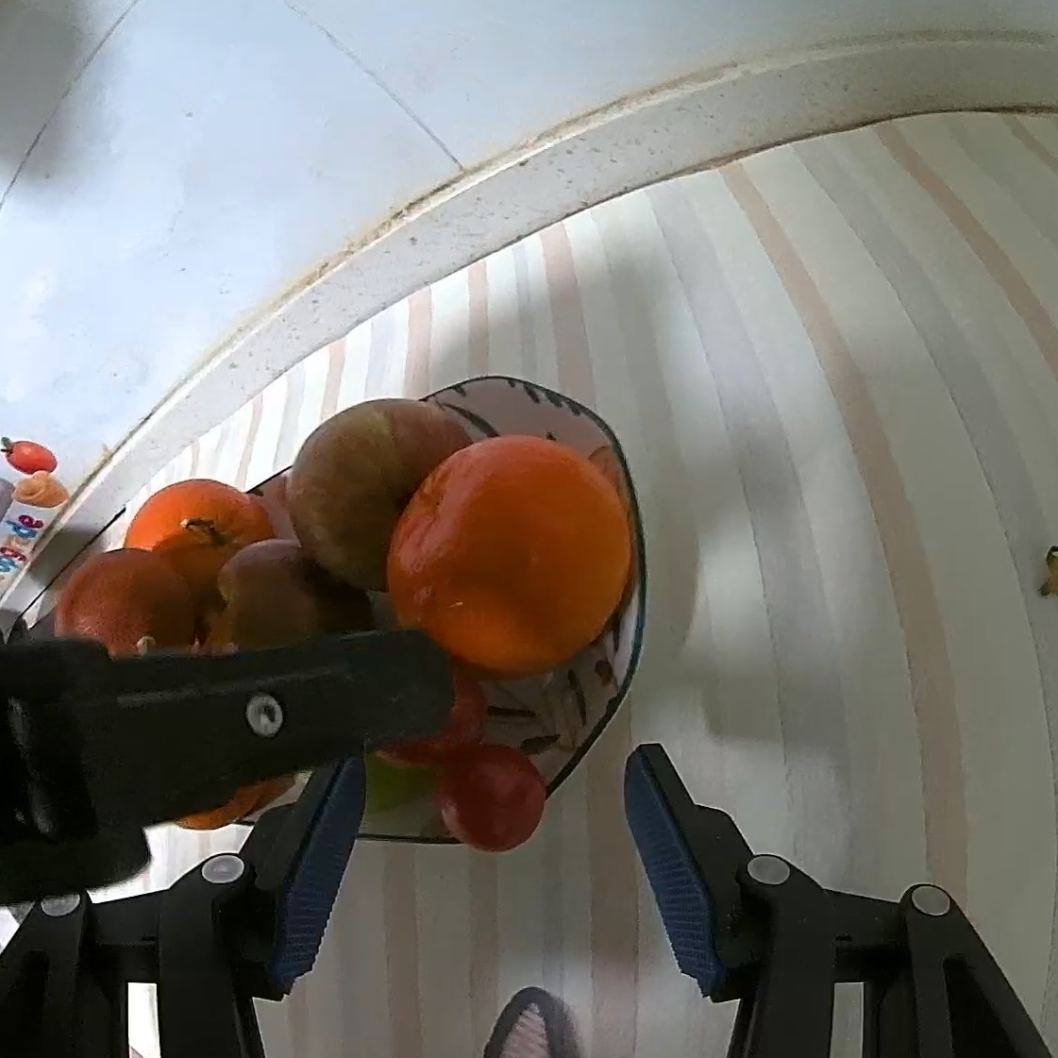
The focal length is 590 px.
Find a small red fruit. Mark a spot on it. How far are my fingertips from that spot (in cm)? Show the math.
Where the fingertips would meet: pixel (496, 767), depth ≈ 12.9 cm
Small red fruit: pixel (493, 797), depth ≈ 12.8 cm
Forward = object depth - fingertip depth = 12.8 - 12.9 = -0.1 cm
Right of the fingertips ≈ -0.1 cm
Down from the fingertips ≈ 0.7 cm
Distance = √(forward² + right² + down²) = √((-0.1)² + (-0.1)² + 0.7²) = 0.7 cm
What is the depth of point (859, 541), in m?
0.141
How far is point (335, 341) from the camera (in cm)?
32.2
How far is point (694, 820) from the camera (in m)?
0.088
